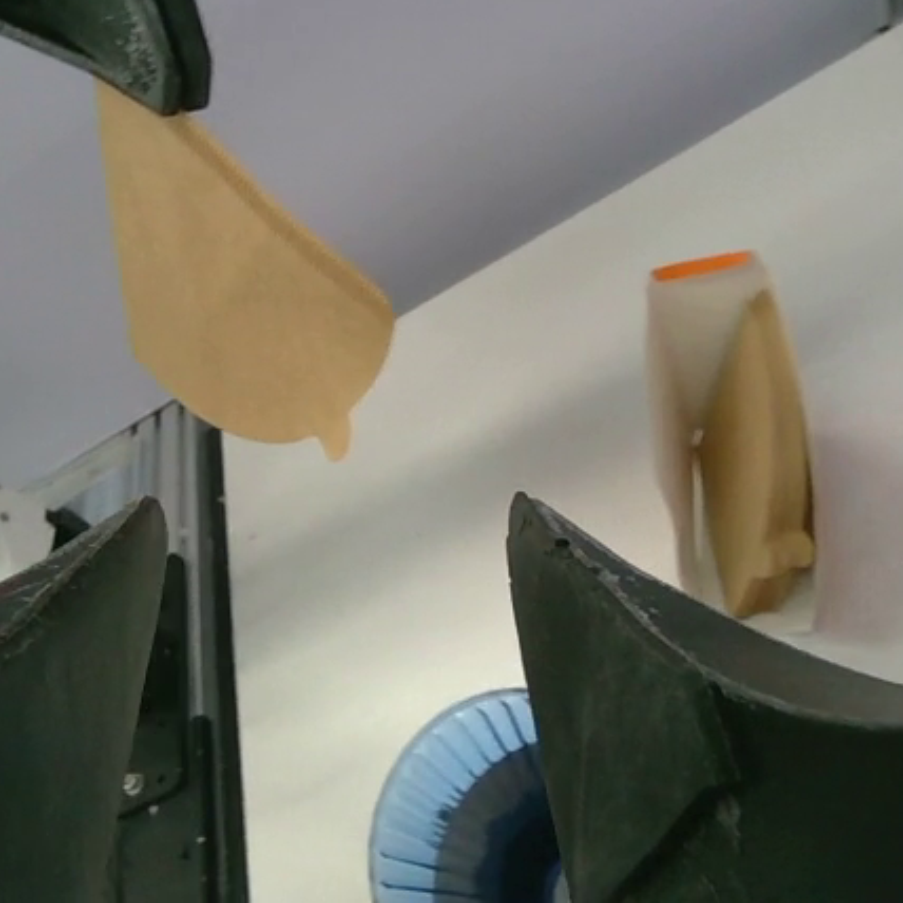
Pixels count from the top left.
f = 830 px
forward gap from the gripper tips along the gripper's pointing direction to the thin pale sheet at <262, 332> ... 0.07 m.
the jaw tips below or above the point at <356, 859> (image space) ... Above.
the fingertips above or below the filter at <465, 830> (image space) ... Above.
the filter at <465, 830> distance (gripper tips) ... 0.20 m.
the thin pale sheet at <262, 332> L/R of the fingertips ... Left.
